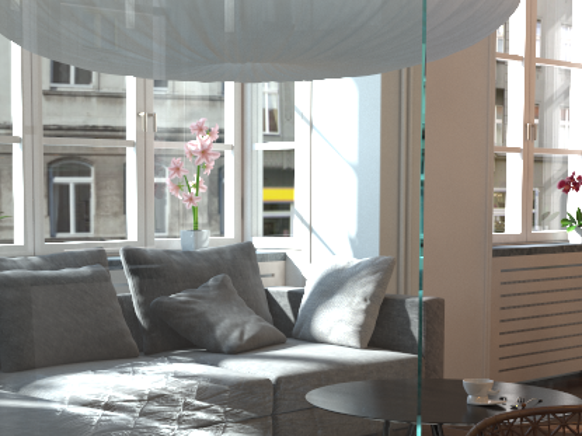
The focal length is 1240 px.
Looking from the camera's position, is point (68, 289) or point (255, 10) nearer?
point (255, 10)

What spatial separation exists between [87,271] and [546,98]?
5361cm

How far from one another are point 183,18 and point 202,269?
0.39 m

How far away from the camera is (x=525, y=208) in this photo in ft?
24.6

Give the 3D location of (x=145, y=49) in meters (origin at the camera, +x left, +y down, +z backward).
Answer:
(0.24, -0.27, -2.03)

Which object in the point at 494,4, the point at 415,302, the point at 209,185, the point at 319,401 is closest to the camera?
the point at 415,302

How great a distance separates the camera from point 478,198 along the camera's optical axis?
6754 mm

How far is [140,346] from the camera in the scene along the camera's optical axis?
2.05 m

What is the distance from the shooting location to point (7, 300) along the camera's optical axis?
232cm

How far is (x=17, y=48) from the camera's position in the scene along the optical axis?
2.28 m

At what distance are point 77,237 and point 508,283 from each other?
16.9 feet

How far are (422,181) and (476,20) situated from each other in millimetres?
1630

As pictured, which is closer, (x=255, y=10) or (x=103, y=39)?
(x=255, y=10)

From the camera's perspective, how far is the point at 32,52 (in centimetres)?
224

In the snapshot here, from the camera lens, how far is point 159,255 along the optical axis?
6.62 ft

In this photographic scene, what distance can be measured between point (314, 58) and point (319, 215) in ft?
0.73

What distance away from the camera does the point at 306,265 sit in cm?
180

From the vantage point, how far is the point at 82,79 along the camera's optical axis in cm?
215

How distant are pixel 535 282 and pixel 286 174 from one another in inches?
218

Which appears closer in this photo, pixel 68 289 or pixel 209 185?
pixel 209 185

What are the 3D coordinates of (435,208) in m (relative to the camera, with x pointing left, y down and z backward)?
(-0.74, -0.05, -6.47)

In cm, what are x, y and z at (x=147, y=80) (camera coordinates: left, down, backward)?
(23, -22, -203)

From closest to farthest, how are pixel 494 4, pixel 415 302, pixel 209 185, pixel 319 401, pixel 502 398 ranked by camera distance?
1. pixel 415 302
2. pixel 319 401
3. pixel 209 185
4. pixel 494 4
5. pixel 502 398
